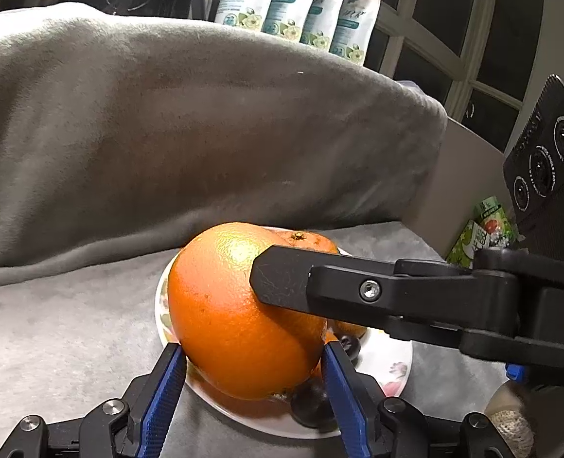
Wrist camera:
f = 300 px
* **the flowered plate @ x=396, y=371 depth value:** 0.17 m
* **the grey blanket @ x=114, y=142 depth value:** 0.18 m
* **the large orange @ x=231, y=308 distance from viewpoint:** 0.10 m
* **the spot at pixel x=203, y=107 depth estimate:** 0.20 m
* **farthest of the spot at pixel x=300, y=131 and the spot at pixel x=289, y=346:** the spot at pixel x=300, y=131
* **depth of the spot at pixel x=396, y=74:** 1.27 m
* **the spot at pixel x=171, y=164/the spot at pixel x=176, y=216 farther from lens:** the spot at pixel x=176, y=216
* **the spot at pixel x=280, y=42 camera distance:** 0.21 m
